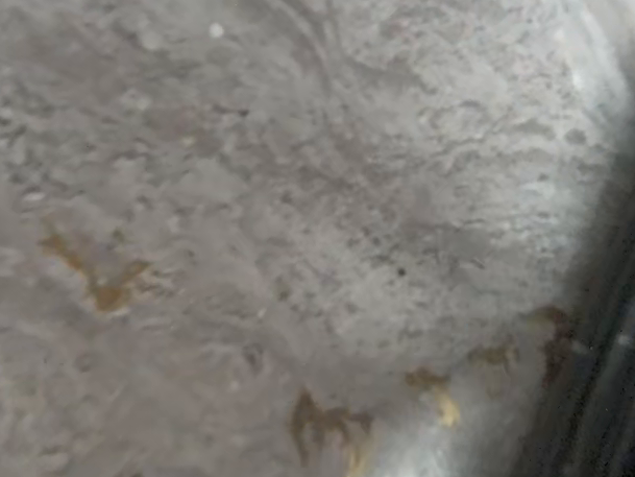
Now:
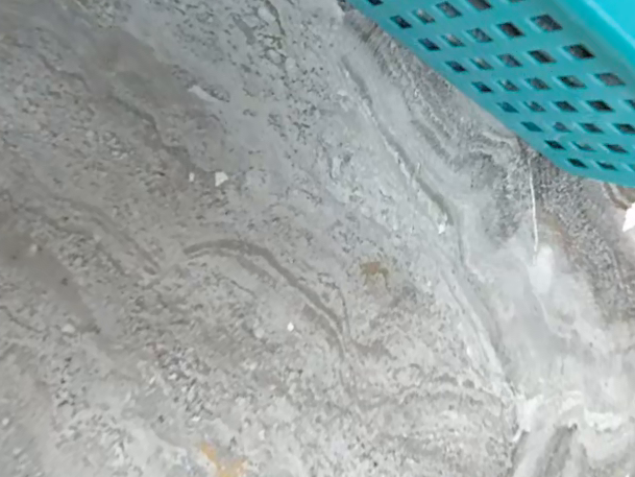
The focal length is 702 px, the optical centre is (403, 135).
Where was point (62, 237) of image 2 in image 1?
out of view
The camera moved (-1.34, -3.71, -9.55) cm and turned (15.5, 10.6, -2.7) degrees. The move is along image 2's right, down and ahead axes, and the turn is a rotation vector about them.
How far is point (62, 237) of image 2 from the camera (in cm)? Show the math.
In image 1: out of view, so can't triangulate
Estimated depth: about 16.2 cm
